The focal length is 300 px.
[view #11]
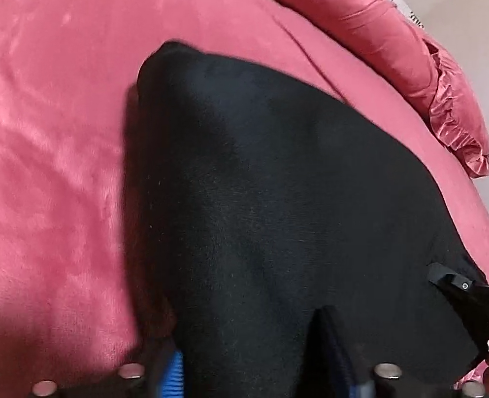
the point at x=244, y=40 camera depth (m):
0.315
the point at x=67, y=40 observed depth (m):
0.172
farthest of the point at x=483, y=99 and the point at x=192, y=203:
point at x=483, y=99
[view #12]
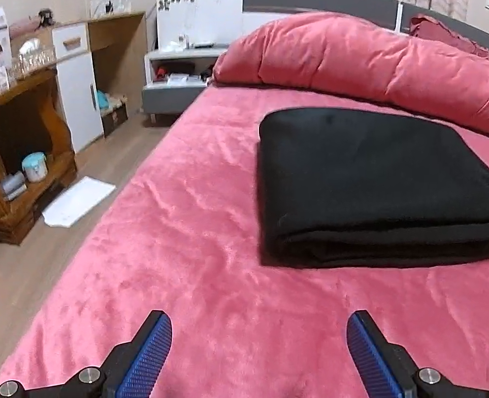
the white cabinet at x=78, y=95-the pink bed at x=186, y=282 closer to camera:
pink bed
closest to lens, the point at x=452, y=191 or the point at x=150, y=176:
point at x=452, y=191
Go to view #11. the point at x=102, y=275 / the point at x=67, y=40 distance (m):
0.173
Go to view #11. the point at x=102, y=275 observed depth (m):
0.122
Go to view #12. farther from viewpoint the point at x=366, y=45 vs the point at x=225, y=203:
point at x=366, y=45
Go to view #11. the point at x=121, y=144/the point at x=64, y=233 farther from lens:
point at x=121, y=144
